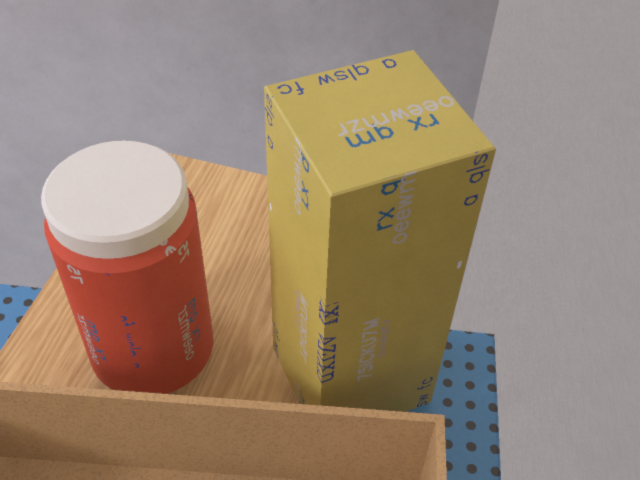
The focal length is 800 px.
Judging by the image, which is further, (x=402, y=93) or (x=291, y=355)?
(x=291, y=355)

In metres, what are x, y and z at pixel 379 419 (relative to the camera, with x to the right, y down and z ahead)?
(0.027, 0.082, 0.366)

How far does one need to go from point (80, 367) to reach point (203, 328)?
84 millimetres

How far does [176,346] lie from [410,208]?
0.556 feet

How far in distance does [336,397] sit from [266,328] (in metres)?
0.096

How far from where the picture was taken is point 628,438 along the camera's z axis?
1.472m

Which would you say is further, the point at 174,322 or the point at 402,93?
the point at 174,322

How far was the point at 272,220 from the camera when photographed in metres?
0.385

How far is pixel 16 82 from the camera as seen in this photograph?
0.803 m

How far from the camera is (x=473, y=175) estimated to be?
31.5 centimetres

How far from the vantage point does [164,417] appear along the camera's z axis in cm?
37.9

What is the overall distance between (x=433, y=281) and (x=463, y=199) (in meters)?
0.051

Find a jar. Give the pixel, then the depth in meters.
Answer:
(131, 264), 0.364 meters

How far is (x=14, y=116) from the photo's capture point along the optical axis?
83.8 cm

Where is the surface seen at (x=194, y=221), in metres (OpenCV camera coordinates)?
(-0.061, -0.009, 0.385)

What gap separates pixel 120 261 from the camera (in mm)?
363

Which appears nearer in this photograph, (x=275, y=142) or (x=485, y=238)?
(x=275, y=142)

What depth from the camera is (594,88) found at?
2.157m
